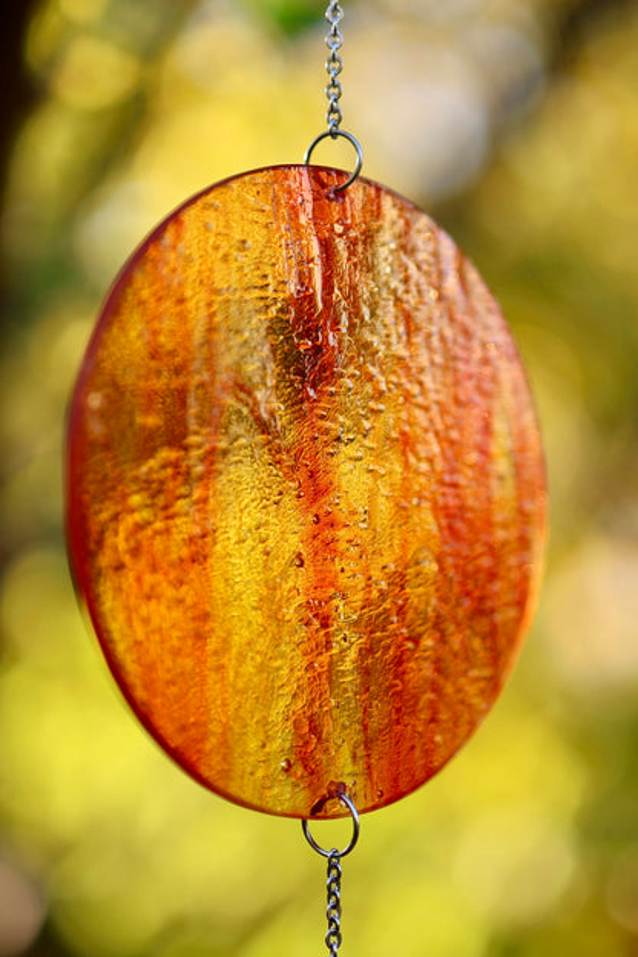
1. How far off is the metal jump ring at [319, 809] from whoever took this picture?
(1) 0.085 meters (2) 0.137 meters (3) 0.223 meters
3
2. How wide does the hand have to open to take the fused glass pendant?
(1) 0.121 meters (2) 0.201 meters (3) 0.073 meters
3
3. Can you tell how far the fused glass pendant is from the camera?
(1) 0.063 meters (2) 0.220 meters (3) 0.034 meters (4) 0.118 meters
2
